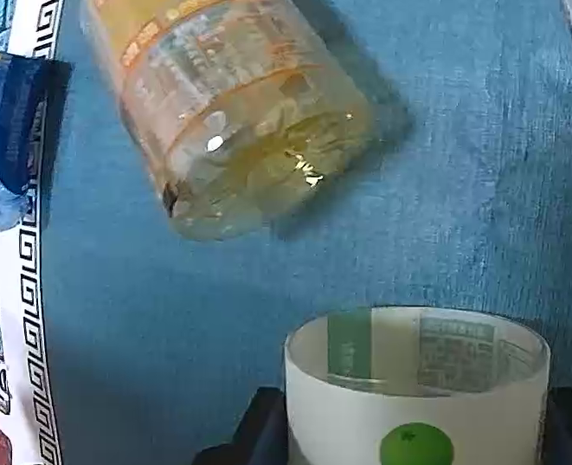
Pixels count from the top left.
- depth to the surface at column 423, row 149: 144 mm
- estimated depth of the surface at column 439, row 182: 143 mm
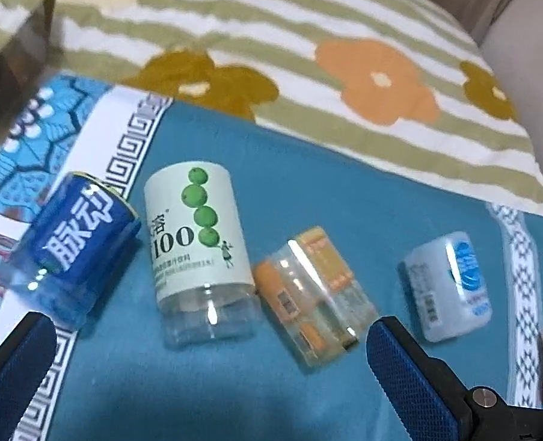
- depth to the surface at column 412, row 304: 301 mm
- estimated depth of the surface at column 172, row 359: 232 mm
